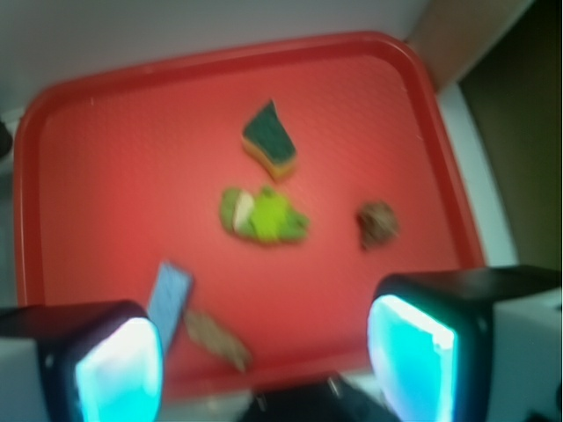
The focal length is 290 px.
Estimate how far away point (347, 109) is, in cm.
28.0
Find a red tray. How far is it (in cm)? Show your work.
Pixel: (129, 154)
Endpoints: (16, 260), (459, 179)
Size in pixels = √((459 − 16)² + (260 − 179)²) = 450 px
Actual size ≈ 41.2 cm
Distance from the camera = focal length × actual size / size in pixels = 290 × 41.2 / 450 = 26.6 cm
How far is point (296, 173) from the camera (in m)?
0.269
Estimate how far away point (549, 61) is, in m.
0.189
